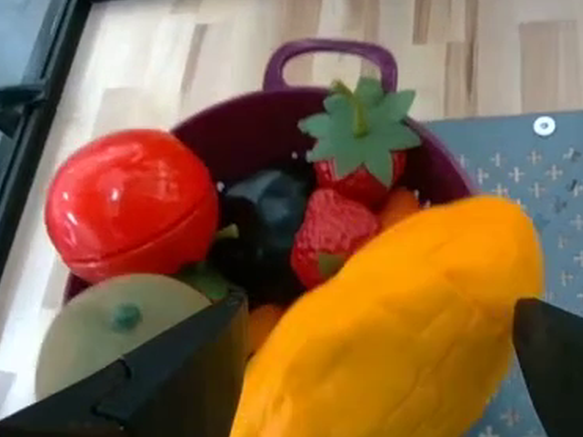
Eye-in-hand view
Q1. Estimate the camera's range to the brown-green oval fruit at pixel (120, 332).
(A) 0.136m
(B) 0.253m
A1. (A) 0.136m

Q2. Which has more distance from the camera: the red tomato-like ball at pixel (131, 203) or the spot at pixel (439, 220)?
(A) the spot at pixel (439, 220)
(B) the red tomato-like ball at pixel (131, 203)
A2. (B) the red tomato-like ball at pixel (131, 203)

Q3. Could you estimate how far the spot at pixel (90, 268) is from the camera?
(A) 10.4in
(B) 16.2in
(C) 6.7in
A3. (C) 6.7in

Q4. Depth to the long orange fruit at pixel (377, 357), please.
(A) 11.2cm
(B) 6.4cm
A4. (A) 11.2cm

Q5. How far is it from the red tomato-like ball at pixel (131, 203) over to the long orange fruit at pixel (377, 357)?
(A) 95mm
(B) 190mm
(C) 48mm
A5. (A) 95mm

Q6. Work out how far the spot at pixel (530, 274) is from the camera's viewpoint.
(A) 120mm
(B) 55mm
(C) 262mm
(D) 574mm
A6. (A) 120mm

